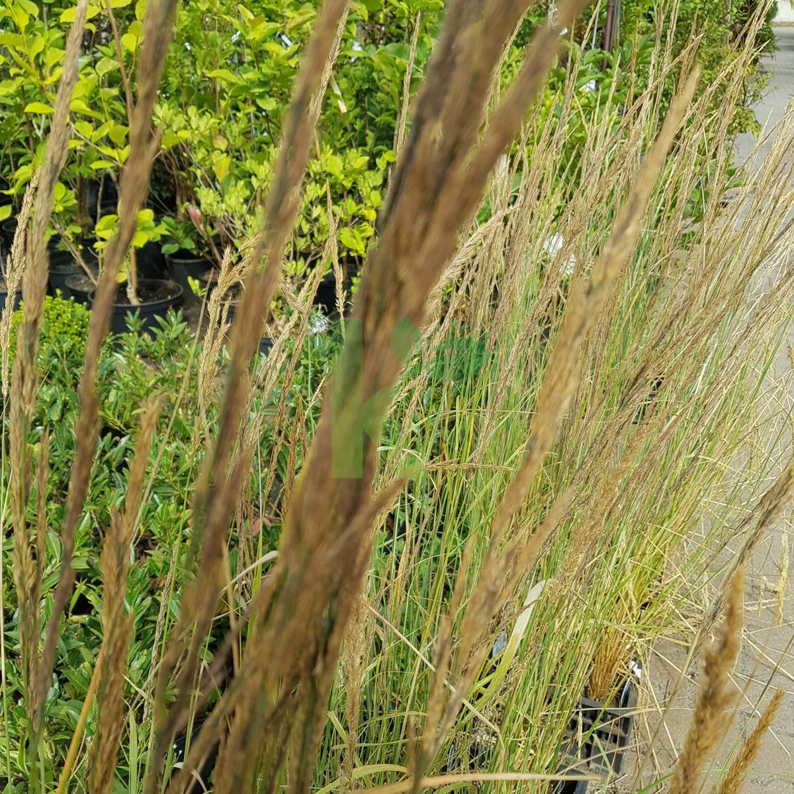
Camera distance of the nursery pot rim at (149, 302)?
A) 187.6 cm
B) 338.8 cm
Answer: B) 338.8 cm
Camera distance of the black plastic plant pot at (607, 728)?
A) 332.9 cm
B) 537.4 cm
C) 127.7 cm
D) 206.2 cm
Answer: D) 206.2 cm
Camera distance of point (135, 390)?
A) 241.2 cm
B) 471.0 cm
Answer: A) 241.2 cm
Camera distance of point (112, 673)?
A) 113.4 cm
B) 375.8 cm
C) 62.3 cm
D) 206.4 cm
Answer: A) 113.4 cm
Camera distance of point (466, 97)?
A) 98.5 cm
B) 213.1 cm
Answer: A) 98.5 cm
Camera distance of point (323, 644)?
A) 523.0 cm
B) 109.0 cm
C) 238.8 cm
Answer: B) 109.0 cm
